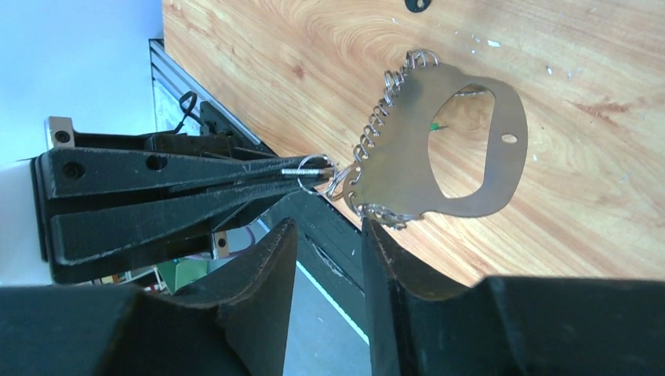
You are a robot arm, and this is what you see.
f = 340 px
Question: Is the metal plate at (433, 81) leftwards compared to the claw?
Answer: No.

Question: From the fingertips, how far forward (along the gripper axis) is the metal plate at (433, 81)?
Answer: 0.121 m forward.

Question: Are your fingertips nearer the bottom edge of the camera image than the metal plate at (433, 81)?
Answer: Yes.

